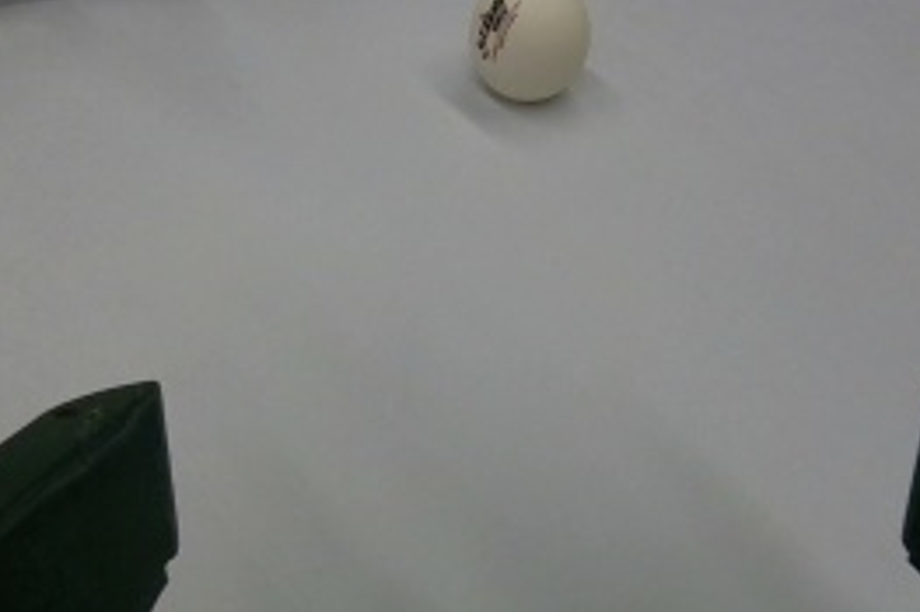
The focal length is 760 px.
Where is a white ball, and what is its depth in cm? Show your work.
Location: (529, 22)
Opposite edges: (470, 36), (589, 36)
Apparent span = 589 − 470 = 119 px
Actual span ≈ 3.8 cm
Depth = focal length × actual span / apparent span = 760 × 3.8 / 119 = 24.3 cm
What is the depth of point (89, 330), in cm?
18.6
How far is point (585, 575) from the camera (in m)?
0.164
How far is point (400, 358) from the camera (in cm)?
19.1
